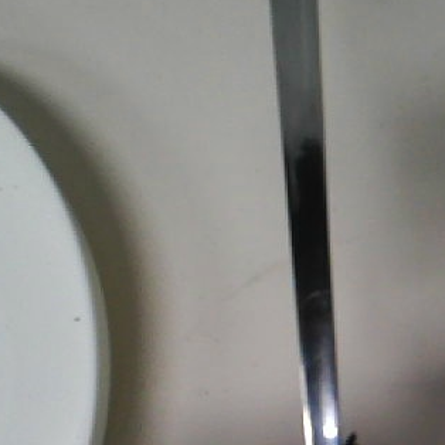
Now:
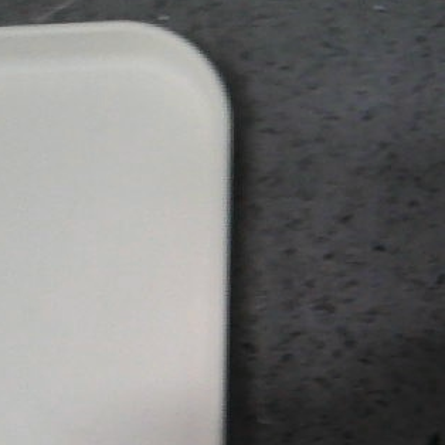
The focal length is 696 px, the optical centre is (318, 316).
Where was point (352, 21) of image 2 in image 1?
out of view
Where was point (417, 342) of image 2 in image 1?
out of view
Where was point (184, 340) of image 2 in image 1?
out of view
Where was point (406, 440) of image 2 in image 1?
out of view
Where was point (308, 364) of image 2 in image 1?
out of view
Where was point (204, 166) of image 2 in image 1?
out of view
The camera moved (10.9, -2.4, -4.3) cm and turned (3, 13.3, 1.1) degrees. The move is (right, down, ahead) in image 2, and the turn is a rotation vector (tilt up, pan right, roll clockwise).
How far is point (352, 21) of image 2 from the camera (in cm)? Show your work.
Match in image 1: out of view, so can't triangulate
Estimated depth ≈ 22.4 cm
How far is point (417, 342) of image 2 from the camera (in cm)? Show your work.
Match in image 1: out of view, so can't triangulate
Estimated depth ≈ 21.1 cm
